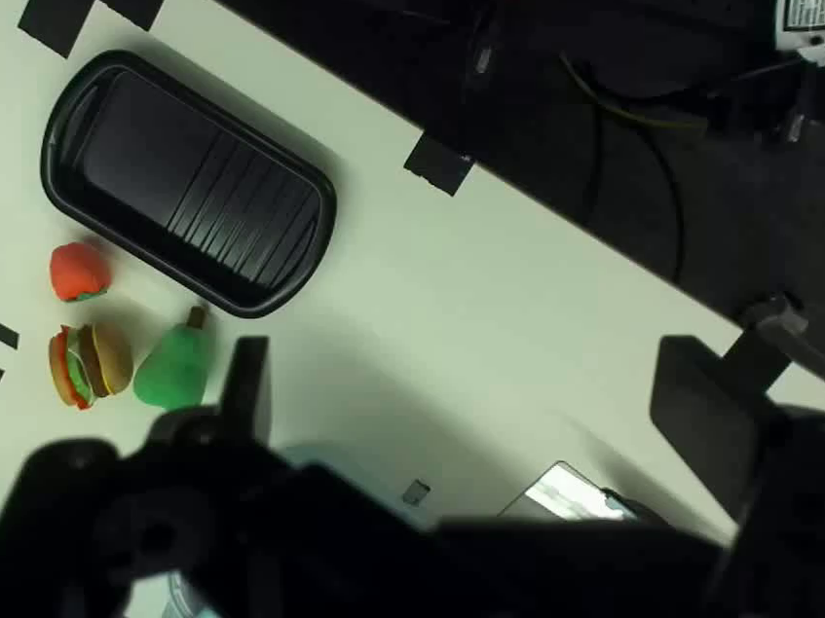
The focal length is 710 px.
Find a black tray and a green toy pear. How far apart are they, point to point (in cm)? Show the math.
Black tray: at (164, 173), depth ≈ 64.6 cm
Green toy pear: at (172, 373), depth ≈ 64.3 cm
Offset in the image plane ≈ 18.0 cm
Depth offset = 64.6 - 64.3 = 0.3 cm
Total distance = √(offset in the image plane² + depth offset²) = √(18.0² + 0.3²) = 18.0 cm
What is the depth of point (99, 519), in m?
0.097
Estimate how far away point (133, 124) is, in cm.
63.5
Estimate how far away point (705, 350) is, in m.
0.146
